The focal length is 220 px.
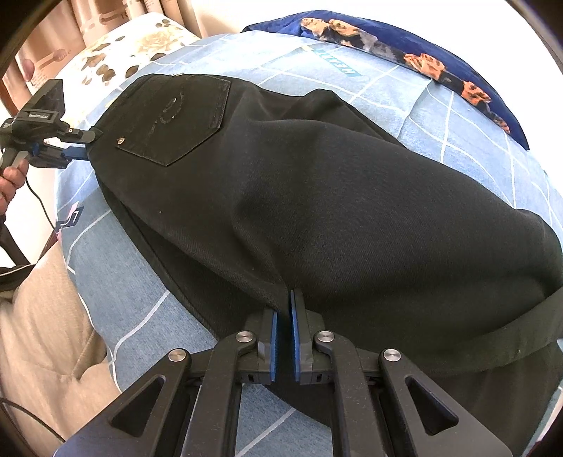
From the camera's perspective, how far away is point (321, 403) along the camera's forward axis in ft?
0.31

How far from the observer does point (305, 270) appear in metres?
0.12

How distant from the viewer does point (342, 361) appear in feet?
0.20

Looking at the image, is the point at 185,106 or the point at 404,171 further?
the point at 185,106

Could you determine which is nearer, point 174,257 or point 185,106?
point 174,257

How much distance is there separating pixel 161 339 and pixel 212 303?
0.05m

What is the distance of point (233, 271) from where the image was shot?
121 millimetres

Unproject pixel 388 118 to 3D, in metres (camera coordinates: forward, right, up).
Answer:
(0.193, 0.118, 0.133)

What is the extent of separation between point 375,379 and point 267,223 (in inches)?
4.07

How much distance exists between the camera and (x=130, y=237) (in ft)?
0.51

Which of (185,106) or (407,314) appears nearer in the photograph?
(407,314)

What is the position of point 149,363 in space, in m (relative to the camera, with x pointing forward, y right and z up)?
(0.114, -0.095, -0.089)

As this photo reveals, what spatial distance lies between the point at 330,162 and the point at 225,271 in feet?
0.30

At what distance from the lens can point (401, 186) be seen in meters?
0.12

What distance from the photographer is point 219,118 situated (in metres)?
0.18

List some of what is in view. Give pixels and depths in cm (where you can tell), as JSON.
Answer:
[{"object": "beige cushion", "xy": [42, 316]}, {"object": "blue checked bedspread", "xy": [439, 105], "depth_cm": 20.8}, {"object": "floral pillow", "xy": [115, 59]}]

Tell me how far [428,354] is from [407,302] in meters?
0.04

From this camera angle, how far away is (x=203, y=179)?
6.23 inches
